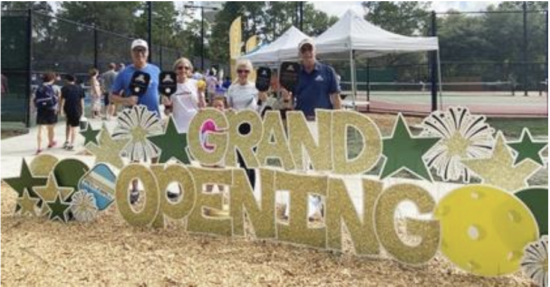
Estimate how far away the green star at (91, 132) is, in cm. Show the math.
Endpoints: (88, 122), (88, 142)
True size ≈ 18.1 cm
Size in the image = 142 − 122 = 20 px
Focal length ≈ 610 px
Distance = focal length × true size ÷ size in the image = 610 × 18.1 ÷ 20 = 552.0 cm
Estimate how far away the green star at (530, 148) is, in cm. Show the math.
Endpoints: (507, 143), (547, 143)
True size ≈ 25.2 cm
Size in the image = 547 − 507 = 40 px
Distance = focal length × true size ÷ size in the image = 610 × 25.2 ÷ 40 = 384.3 cm
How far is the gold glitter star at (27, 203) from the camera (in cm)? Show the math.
Endpoints: (25, 188), (25, 214)
True size ≈ 24.1 cm
Size in the image = 214 − 188 = 26 px
Distance = focal length × true size ÷ size in the image = 610 × 24.1 ÷ 26 = 565.4 cm
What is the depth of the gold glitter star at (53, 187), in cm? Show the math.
Endpoints: (47, 176), (68, 198)
True size ≈ 26.8 cm
Size in the image = √((68 − 47)² + (198 − 176)²) = 30 px
Distance = focal length × true size ÷ size in the image = 610 × 26.8 ÷ 30 = 544.9 cm
